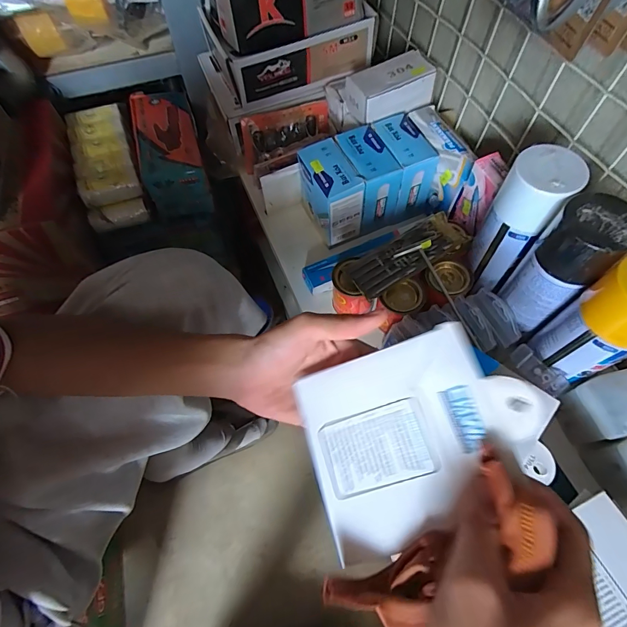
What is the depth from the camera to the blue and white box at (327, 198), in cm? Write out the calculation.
Edges: (309, 145), (358, 236)
True span across the view: about 14.4 cm
Apparent span = sqrt((358 - 309)^2 + (236 - 145)^2) = 103 px
Focal length: about 380 px
Distance from the camera = focal length * true span / apparent span = 380 * 14.4 / 103 = 53.1 cm
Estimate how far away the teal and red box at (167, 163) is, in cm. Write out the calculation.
Edges: (153, 93), (183, 217)
True span across the view: about 22.9 cm
Apparent span = sqrt((183 - 153)^2 + (217 - 93)^2) = 128 px
Distance from the camera = focal length * true span / apparent span = 380 * 22.9 / 128 = 68.0 cm
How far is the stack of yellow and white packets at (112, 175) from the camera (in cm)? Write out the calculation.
Edges: (90, 108), (120, 227)
True span across the view: about 21.3 cm
Apparent span = sqrt((120 - 90)^2 + (227 - 108)^2) = 123 px
Distance from the camera = focal length * true span / apparent span = 380 * 21.3 / 123 = 65.8 cm
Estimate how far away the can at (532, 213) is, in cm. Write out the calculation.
Edges: (583, 158), (472, 290)
True span across the view: about 18.6 cm
Apparent span = sqrt((583 - 472)^2 + (290 - 158)^2) = 172 px
Distance from the camera = focal length * true span / apparent span = 380 * 18.6 / 172 = 41.1 cm
